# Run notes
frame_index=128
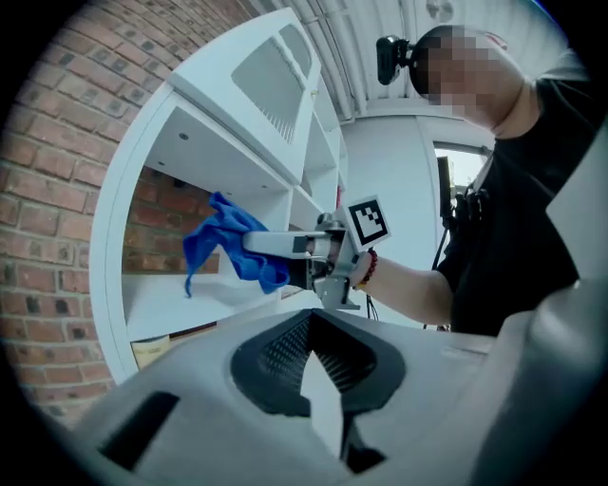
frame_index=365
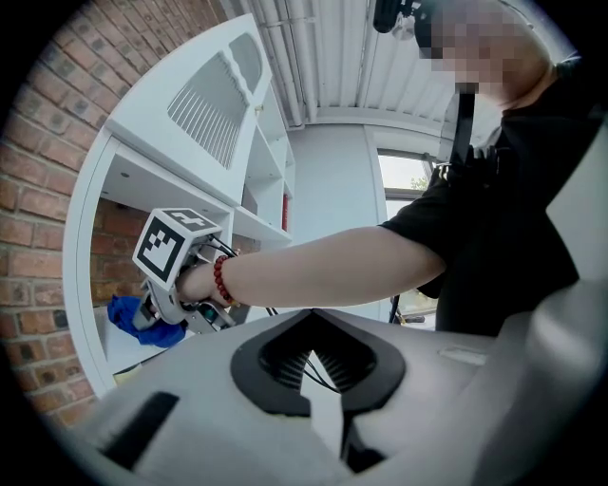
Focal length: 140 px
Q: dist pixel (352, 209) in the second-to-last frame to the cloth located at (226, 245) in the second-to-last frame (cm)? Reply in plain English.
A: The segment joining pixel (352, 209) in the second-to-last frame and the cloth located at (226, 245) in the second-to-last frame has a length of 15.9 centimetres.
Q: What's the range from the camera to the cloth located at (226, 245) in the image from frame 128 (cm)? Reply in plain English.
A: Seen from the camera, the cloth located at (226, 245) in the image from frame 128 lies at a depth of 15.8 centimetres.
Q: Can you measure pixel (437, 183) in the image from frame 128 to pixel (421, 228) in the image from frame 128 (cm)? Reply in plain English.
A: The segment joining pixel (437, 183) in the image from frame 128 and pixel (421, 228) in the image from frame 128 has a length of 47.1 centimetres.
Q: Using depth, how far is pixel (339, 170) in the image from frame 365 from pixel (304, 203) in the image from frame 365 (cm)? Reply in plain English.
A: The Euclidean distance from pixel (339, 170) in the image from frame 365 to pixel (304, 203) in the image from frame 365 measures 52.0 centimetres.
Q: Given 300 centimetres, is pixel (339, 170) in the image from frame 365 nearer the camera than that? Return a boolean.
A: True
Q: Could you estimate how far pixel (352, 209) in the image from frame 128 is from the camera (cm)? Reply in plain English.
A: Seen from the camera, pixel (352, 209) in the image from frame 128 lies at a depth of 17.0 centimetres.
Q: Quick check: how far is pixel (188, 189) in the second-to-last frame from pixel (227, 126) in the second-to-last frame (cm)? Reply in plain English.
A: From pixel (188, 189) in the second-to-last frame to pixel (227, 126) in the second-to-last frame it is 31.9 centimetres.
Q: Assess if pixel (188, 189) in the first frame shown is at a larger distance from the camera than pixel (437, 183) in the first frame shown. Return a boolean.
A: False
